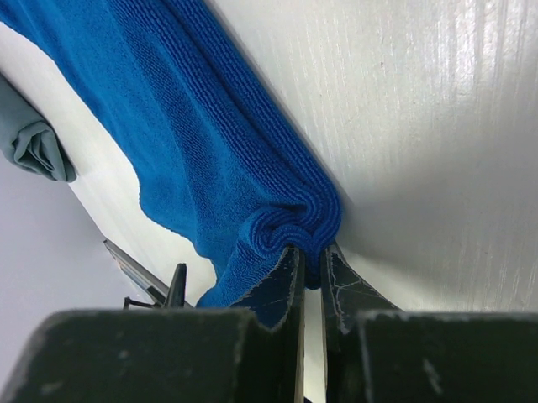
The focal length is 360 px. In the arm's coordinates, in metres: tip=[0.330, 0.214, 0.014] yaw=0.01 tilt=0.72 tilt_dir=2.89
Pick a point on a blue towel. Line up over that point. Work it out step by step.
Blue towel: pixel (239, 192)
Spot straight below the gripper: (328, 230)
Error right in the picture ≈ -0.039 m
Error up in the picture ≈ 0.010 m
Picture right, in the arm's axes = (cos(yaw), sin(yaw)) = (cos(0.01), sin(0.01)) = (1.000, 0.010)
Picture up, in the arm's axes = (-sin(yaw), cos(yaw)) = (-0.010, 1.000)
Move = error right × picture right + error up × picture up = -0.039 × (1.000, 0.010) + 0.010 × (-0.010, 1.000) = (-0.039, 0.010) m
Goal = tip + move = (0.330, 0.214) + (-0.039, 0.010) = (0.291, 0.224) m
Length of the move = √((-0.039)² + 0.010²) = 0.040 m
Already lined up (within 0.02 m)? 0.040 ≥ 0.02, so no
